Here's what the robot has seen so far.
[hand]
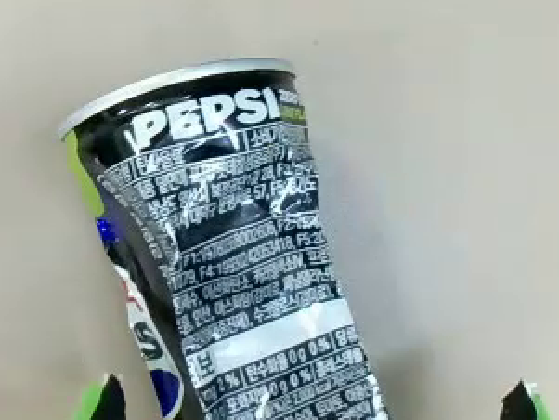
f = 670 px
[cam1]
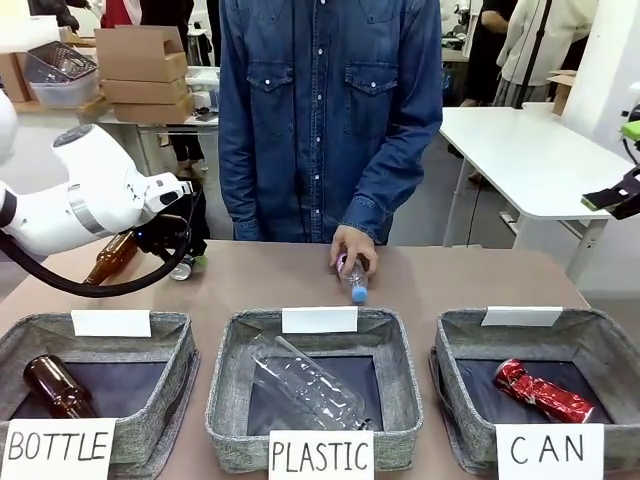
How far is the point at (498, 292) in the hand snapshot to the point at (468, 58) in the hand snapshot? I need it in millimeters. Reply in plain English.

From the point at (498, 292) in the hand snapshot to the point at (468, 58) in the hand snapshot it is 65 mm.

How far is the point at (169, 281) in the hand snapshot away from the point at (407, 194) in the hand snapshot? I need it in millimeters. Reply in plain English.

Straight-line distance, the point at (169, 281) in the hand snapshot to the point at (407, 194) in the hand snapshot: 78 mm.

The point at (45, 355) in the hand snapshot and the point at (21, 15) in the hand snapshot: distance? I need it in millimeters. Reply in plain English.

A straight line from the point at (45, 355) in the hand snapshot to the point at (21, 15) in the hand snapshot would be 87 mm long.

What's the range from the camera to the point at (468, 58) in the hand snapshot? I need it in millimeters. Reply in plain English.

The camera is separated from the point at (468, 58) in the hand snapshot by 176 mm.

